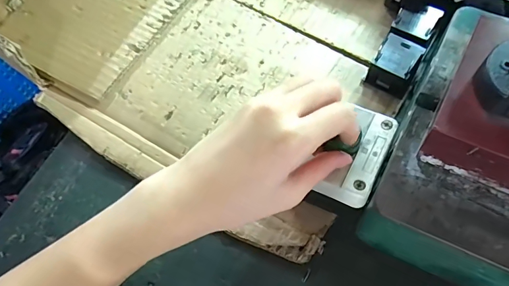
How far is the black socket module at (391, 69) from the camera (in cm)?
34.0
